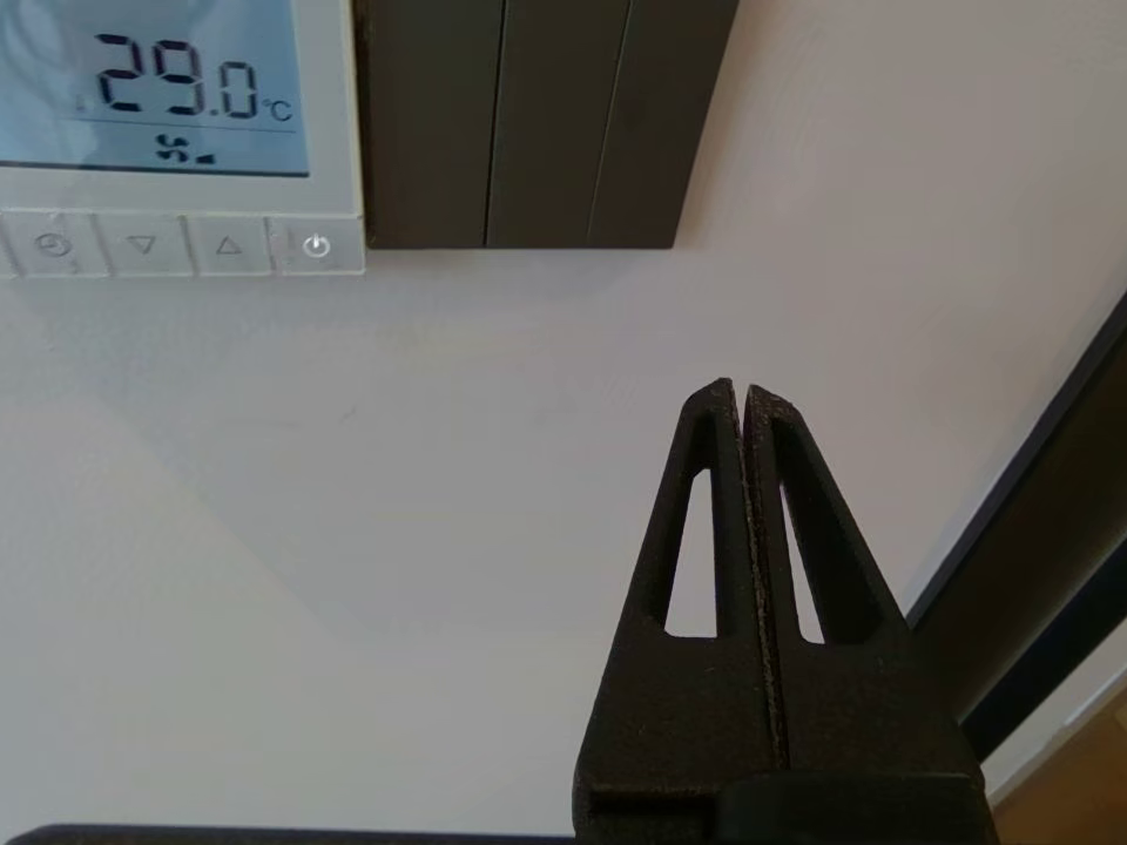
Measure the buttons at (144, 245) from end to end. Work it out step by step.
Physical size ≈ 1.4 cm
Edge pixels: (143, 214), (145, 276)
Apparent size = √((145 − 143)² + (276 − 214)²) = 62 px
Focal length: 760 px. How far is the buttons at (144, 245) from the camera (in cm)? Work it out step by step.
Distance = focal length × physical size / apparent size = 760 × 1.4 / 62 = 17.2 cm
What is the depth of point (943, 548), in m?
0.44
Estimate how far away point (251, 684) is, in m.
0.30
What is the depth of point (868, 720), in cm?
7.3
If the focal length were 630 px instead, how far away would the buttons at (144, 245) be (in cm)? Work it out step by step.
Distance = focal length × physical size / apparent size = 630 × 1.4 / 62 = 14.2 cm
